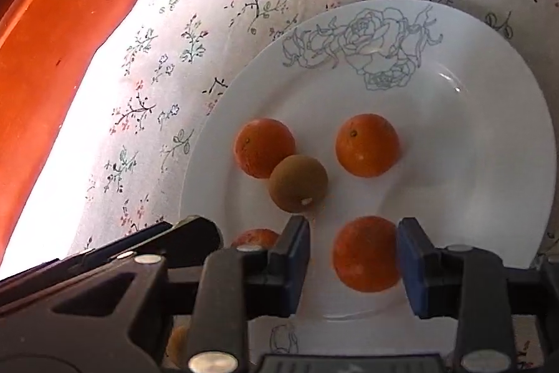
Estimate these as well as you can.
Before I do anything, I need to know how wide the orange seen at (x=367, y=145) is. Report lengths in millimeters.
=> 30 mm
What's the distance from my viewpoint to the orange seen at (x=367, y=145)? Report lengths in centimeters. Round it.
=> 21 cm
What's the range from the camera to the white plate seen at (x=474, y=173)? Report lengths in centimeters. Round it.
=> 20 cm
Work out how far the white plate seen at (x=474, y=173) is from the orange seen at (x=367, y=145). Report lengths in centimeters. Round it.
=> 5 cm
